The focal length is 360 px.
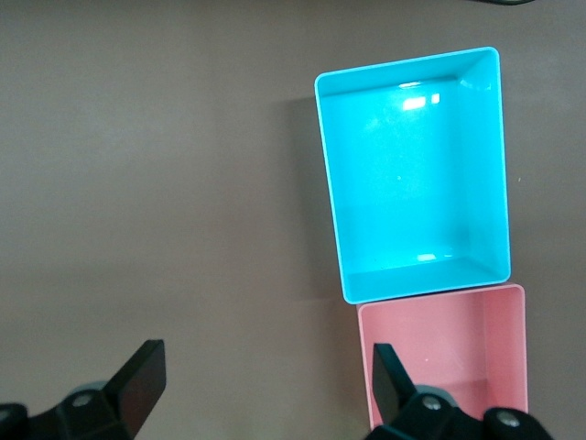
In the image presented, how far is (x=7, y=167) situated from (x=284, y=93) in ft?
1.55

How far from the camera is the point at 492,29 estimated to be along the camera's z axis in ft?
1.77

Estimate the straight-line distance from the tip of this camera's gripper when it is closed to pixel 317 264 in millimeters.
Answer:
439

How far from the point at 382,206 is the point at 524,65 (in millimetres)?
307

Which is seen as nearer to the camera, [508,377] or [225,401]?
[508,377]

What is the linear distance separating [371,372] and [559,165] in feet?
1.51

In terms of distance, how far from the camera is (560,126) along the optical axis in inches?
21.99

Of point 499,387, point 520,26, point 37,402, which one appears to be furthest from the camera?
point 37,402

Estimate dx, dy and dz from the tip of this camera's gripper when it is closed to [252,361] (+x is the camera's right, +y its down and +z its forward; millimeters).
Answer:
(-66, 189, 464)

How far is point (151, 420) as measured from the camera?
2.126ft

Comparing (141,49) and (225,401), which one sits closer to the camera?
(141,49)

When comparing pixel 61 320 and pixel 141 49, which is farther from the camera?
pixel 61 320

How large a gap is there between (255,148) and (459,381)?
21.18 inches

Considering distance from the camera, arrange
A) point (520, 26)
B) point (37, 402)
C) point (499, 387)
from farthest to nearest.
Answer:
point (37, 402) → point (499, 387) → point (520, 26)

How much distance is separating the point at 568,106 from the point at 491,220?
0.756ft

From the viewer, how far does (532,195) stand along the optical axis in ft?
1.89

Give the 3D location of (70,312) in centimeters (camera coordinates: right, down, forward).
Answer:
(-39.6, 15.9, 61.7)

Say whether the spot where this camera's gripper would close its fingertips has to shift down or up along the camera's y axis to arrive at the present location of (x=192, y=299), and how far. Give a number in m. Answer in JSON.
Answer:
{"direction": "down", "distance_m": 0.075}

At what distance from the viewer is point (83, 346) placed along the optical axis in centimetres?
62.6

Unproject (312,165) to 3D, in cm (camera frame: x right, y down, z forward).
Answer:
(2.8, -9.0, 57.4)

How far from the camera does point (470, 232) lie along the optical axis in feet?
1.90

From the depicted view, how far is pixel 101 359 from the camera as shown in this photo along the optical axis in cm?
63.0

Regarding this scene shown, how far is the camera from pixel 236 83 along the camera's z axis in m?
0.56

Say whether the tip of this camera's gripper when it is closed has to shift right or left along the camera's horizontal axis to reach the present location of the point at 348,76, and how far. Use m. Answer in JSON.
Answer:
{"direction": "right", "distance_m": 0.083}

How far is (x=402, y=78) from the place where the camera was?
0.52 metres

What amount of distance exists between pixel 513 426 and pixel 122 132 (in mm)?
617

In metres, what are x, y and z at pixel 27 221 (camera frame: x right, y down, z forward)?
(-0.454, 0.000, 0.593)
